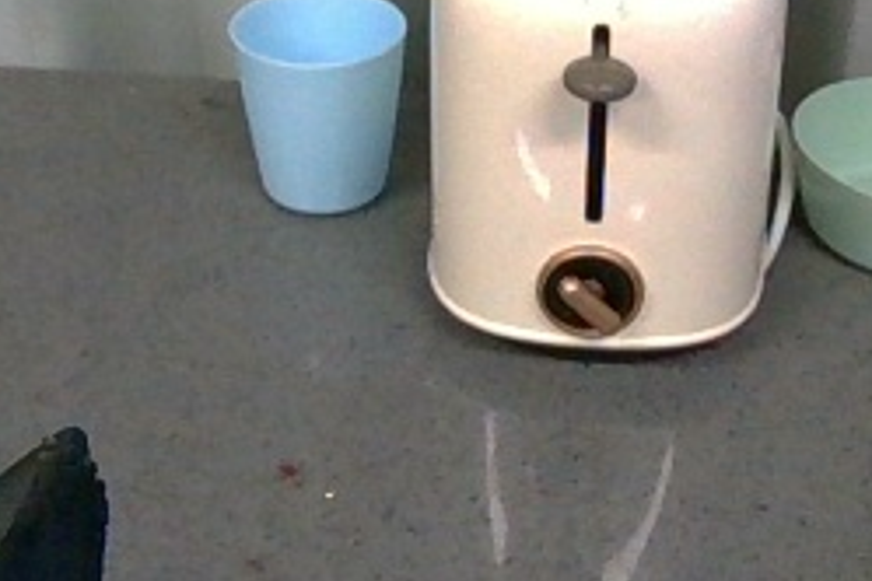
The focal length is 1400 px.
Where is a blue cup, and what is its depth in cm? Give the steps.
Pixel: (313, 117)
Edge pixels: (243, 99), (397, 99)
Size in the image = 397 - 243 = 154 px
Real size ≈ 6.8 cm
Depth = focal length * real size / size in the image = 1400 * 6.8 / 154 = 61.8 cm
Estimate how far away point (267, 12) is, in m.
0.66
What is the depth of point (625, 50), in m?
0.48
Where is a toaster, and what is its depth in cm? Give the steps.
Pixel: (607, 61)
Edge pixels: (431, 72), (778, 77)
Size in the image = sqrt((778 - 431)^2 + (77 - 72)^2) = 347 px
Real size ≈ 12.5 cm
Depth = focal length * real size / size in the image = 1400 * 12.5 / 347 = 50.4 cm
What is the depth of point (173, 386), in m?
0.55
